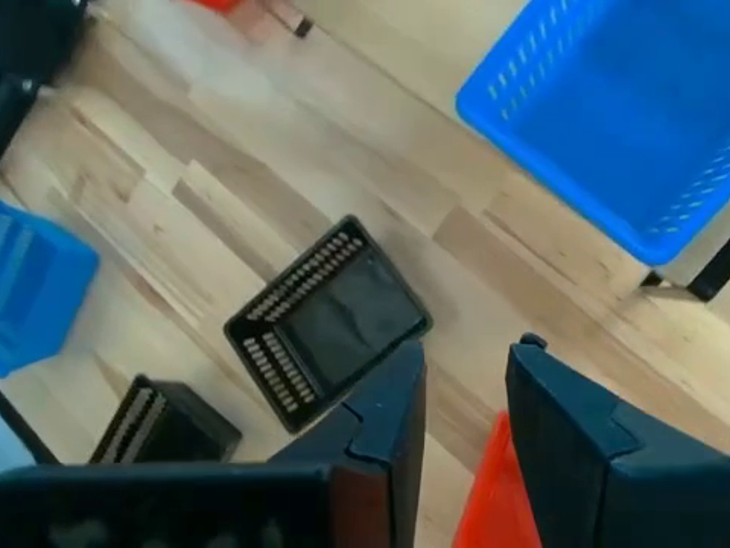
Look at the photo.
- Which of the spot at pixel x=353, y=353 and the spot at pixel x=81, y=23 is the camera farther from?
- The spot at pixel x=81, y=23.
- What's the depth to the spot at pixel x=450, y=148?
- 42.5 cm.
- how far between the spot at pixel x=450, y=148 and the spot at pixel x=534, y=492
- 37.5 cm.
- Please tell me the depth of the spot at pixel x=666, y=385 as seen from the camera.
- 35.8 cm.
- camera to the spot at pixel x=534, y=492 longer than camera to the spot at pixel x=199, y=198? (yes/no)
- No.
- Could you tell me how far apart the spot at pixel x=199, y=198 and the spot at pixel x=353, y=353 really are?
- 22.6 cm.
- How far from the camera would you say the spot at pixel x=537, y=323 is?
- 39.5 cm.
